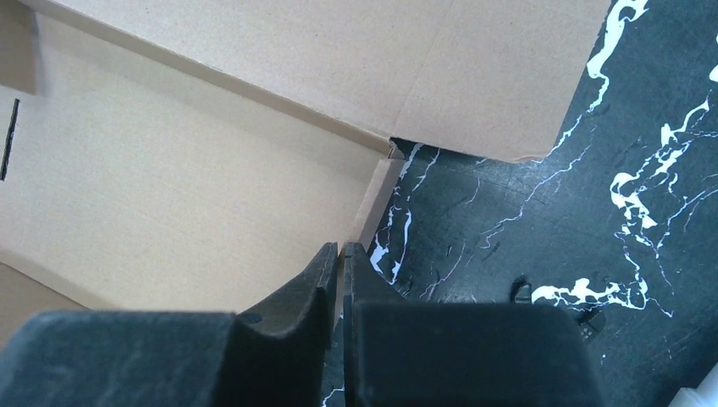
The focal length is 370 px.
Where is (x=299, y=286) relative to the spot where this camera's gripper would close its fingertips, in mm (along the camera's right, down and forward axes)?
(-8, 3, -53)

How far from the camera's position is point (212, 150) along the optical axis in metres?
0.220

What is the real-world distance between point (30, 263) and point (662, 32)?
0.410 m

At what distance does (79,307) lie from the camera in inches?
10.06

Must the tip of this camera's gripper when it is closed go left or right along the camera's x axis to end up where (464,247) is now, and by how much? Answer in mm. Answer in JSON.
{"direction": "right", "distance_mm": 65}

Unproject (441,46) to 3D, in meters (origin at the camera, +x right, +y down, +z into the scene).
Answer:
(0.035, -0.070, 0.158)

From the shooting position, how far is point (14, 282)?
26.5cm

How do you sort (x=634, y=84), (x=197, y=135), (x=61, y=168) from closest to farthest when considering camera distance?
1. (x=634, y=84)
2. (x=197, y=135)
3. (x=61, y=168)

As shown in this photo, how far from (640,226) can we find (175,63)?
0.269 metres

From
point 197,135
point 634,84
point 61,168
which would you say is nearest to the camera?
point 634,84

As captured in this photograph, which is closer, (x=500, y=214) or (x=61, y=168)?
(x=500, y=214)

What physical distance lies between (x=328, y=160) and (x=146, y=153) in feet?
0.392

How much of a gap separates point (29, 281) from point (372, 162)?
26.7cm

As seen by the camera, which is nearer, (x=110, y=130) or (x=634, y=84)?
(x=634, y=84)

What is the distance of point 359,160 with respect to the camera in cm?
20.3

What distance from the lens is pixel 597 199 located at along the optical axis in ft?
0.609

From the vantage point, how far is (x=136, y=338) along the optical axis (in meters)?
0.031

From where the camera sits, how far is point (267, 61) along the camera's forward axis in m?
0.194

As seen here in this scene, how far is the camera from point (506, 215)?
0.641 feet

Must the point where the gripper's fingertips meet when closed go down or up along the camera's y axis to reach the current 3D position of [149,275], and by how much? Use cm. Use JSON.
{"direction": "down", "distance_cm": 2.8}

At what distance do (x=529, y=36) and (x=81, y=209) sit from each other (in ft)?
0.930

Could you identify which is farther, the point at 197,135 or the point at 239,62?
the point at 197,135

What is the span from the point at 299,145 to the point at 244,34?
0.066 meters

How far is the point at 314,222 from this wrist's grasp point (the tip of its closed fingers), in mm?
67

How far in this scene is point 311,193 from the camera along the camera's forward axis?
8.32 inches

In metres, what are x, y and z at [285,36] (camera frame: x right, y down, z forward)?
(-0.038, -0.089, 0.190)

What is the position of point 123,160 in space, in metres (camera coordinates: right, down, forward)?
(-0.152, -0.030, 0.234)
